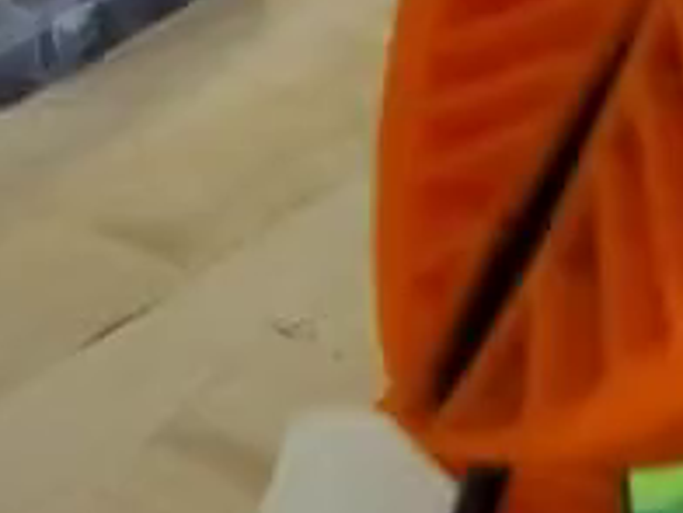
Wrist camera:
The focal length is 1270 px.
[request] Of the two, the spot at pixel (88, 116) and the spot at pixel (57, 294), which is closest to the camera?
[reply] The spot at pixel (57, 294).
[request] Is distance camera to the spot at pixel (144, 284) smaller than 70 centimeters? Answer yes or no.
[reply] Yes.
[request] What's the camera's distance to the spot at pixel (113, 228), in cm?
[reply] 47.7 centimeters.
